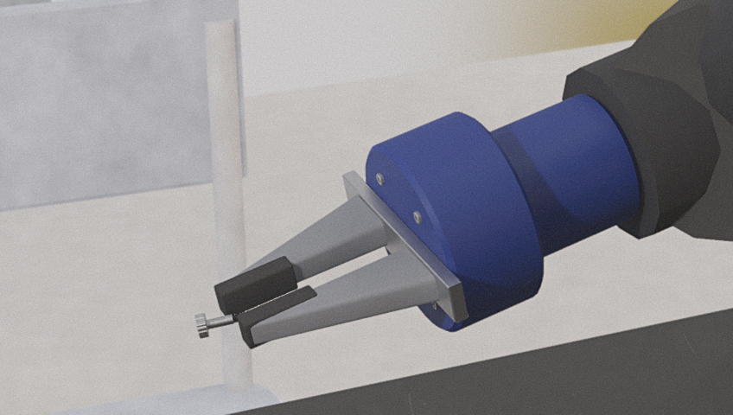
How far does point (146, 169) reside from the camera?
196.2 centimetres

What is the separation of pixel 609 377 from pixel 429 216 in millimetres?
417

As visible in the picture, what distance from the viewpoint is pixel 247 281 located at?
0.84 m

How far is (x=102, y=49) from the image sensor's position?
6.289ft

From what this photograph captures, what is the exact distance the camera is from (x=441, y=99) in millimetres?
4958

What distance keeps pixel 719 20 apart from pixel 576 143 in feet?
0.25

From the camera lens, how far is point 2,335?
11.639 ft

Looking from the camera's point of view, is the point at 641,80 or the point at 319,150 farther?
the point at 319,150

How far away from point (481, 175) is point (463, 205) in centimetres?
1.4

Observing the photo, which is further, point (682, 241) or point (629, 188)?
point (682, 241)

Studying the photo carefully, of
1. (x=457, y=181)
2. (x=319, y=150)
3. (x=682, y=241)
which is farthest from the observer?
(x=319, y=150)

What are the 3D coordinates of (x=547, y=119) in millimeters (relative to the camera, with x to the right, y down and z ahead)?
(73, -35, 859)

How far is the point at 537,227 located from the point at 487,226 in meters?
0.02

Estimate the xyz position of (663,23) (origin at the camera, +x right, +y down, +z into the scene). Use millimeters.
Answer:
(118, -73, 849)

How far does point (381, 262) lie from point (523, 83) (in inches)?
168.21

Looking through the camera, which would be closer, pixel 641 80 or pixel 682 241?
pixel 641 80

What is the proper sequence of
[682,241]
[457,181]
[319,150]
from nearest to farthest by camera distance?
[457,181] < [682,241] < [319,150]

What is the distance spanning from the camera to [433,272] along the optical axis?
822 mm

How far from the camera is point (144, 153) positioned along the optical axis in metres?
1.96

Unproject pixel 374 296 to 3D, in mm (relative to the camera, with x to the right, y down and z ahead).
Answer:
(3, 34, 823)

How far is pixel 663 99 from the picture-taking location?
851 mm

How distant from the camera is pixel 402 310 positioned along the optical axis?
3593 millimetres

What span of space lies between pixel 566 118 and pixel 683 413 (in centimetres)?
34.5
